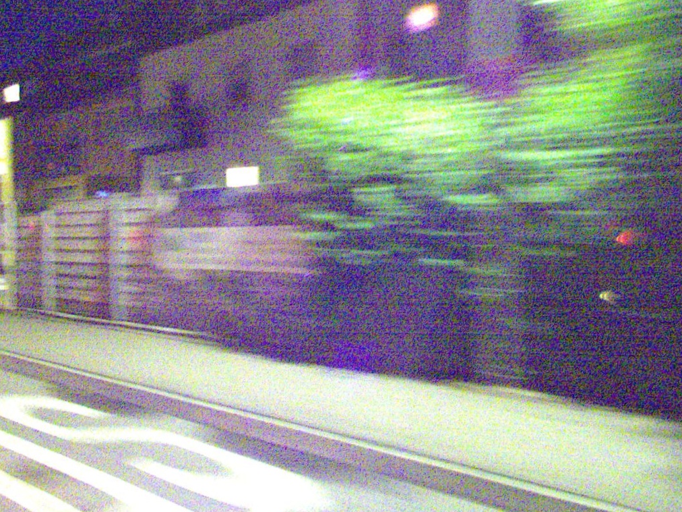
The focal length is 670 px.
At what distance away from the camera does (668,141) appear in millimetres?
5291

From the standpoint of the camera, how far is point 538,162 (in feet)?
18.7

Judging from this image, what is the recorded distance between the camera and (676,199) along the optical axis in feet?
16.6

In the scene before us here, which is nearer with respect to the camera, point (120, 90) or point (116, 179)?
point (120, 90)

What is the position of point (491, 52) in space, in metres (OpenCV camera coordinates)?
(1.27, -1.67, 5.64)

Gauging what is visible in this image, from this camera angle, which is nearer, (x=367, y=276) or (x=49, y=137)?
(x=367, y=276)

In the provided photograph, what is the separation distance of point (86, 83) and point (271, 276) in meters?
23.5

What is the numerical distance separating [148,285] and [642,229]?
660 centimetres

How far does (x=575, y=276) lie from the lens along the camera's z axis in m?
5.74

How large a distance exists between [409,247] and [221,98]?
49.1 feet

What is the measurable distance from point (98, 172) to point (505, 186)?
74.6 feet

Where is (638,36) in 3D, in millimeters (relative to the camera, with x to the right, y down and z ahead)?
(2118, -1523, 4819)

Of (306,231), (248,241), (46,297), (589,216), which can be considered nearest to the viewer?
(589,216)

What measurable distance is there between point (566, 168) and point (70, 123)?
1093 inches

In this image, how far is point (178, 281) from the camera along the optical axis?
8.95m

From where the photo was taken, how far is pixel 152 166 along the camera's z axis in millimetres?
22282

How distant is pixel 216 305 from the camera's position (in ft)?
27.7

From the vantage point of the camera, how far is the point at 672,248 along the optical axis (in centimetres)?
512

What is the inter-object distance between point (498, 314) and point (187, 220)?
4.50 m

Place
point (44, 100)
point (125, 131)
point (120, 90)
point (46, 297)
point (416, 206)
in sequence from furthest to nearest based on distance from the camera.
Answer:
point (44, 100) > point (120, 90) > point (125, 131) > point (46, 297) > point (416, 206)

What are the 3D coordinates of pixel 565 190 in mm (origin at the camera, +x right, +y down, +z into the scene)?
(1804, -515, 5489)

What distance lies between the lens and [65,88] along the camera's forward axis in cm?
2922

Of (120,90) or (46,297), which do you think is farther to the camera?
(120,90)
